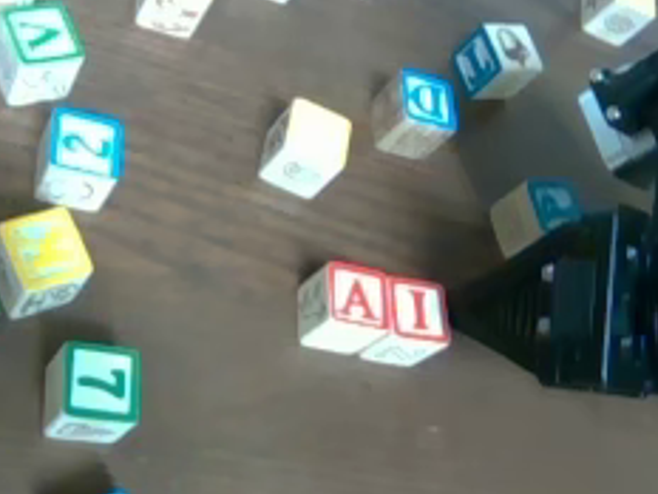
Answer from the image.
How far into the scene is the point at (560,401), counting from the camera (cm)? Roughly 48.3 cm.
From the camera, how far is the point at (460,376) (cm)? Roughly 45.8 cm from the viewpoint.
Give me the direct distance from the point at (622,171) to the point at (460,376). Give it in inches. Looks like 4.9 in.
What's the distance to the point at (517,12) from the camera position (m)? Roughly 0.603 m.
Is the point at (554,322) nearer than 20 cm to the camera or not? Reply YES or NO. NO
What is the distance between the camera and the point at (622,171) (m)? Its depth is about 0.390 m.
